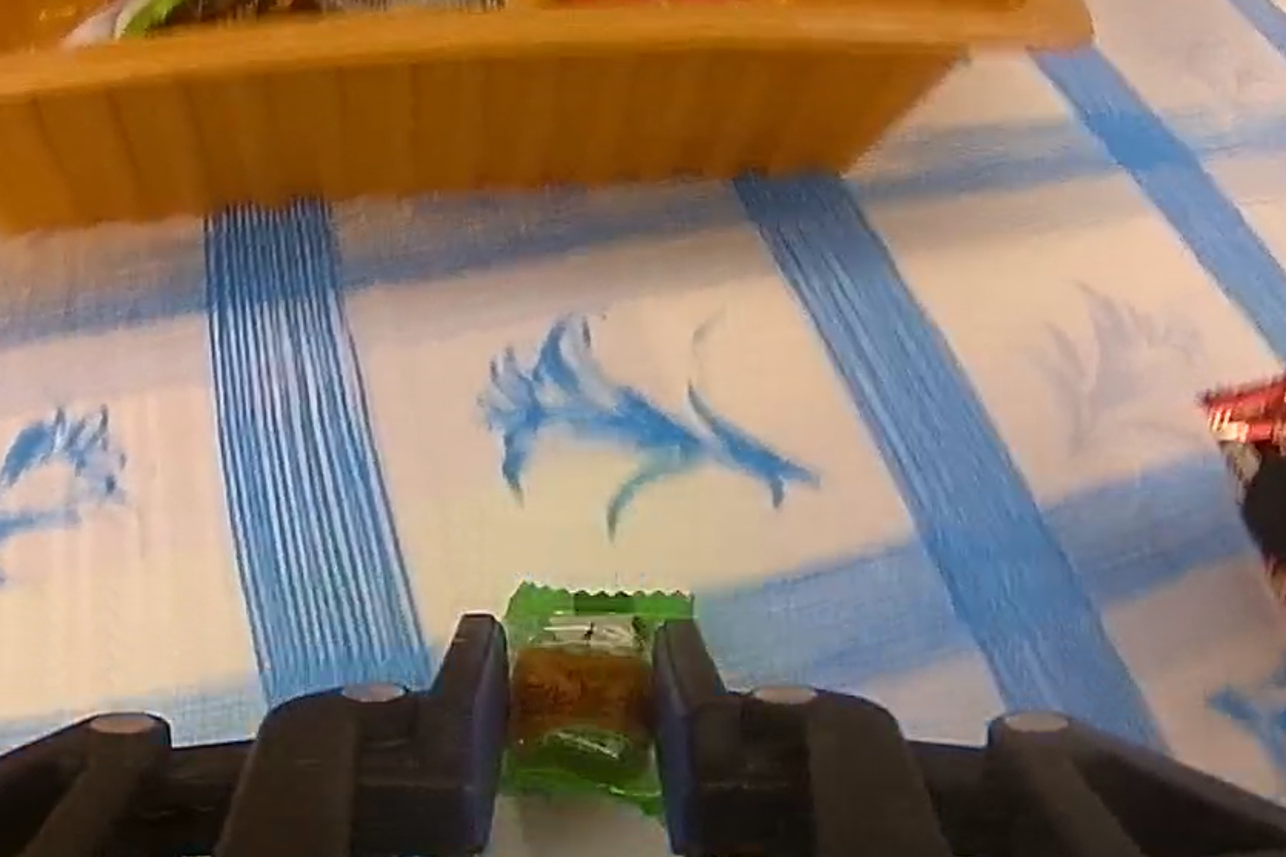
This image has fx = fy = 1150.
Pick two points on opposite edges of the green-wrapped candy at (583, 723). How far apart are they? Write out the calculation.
Physical size ~ 2.8 cm
Endpoints: (571, 794), (607, 592)
Size in the image = sqrt((607 - 571)**2 + (794 - 592)**2) = 205 px
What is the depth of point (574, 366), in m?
0.226
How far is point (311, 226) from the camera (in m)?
0.246
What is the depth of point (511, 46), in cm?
19.5
